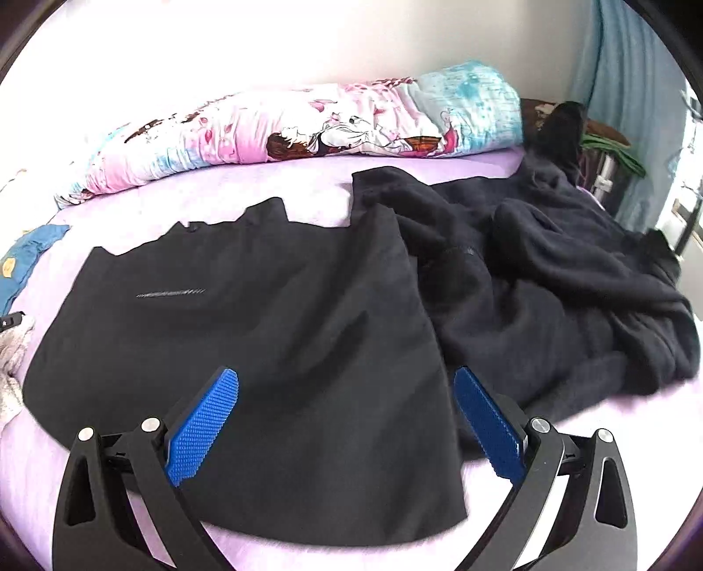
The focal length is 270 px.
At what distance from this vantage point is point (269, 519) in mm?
141

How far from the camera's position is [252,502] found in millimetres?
149

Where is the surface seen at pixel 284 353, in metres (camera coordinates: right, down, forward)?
(-0.052, 0.048, 0.226)

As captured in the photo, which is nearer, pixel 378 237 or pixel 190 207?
pixel 378 237

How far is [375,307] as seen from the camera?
0.229m

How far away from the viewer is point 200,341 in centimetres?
23.9

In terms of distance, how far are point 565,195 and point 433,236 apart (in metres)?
0.378

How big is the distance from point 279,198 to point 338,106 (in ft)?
1.346

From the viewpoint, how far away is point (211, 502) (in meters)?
0.144

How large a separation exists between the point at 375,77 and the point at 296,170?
22.83 inches

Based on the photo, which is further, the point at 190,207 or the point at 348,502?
the point at 190,207

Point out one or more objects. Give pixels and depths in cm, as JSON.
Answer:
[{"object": "long printed pillow", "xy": [307, 128], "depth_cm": 58.5}, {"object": "black shirt", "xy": [245, 334], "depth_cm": 24.4}, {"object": "crumpled dark fleece garment", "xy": [549, 281], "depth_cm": 27.0}]

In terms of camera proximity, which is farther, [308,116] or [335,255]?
[308,116]

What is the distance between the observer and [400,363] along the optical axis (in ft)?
0.631

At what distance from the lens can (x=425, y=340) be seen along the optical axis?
206 millimetres

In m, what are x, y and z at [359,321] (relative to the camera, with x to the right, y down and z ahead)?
(0.010, 0.020, 0.225)

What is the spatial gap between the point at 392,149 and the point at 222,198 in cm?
42.6

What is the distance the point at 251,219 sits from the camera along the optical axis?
351mm
